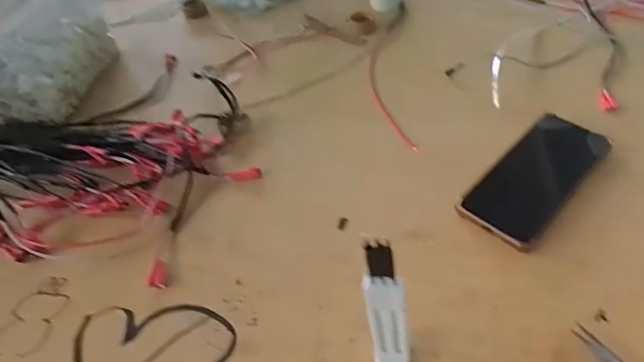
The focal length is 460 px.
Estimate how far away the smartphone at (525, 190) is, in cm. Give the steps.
Edge pixels: (578, 124), (490, 232)
Real size across the view ≈ 12.9 cm
Apparent size = √((578 - 490)² + (232 - 124)²) = 139 px
Distance = focal length × real size / apparent size = 460 × 12.9 / 139 = 42.7 cm
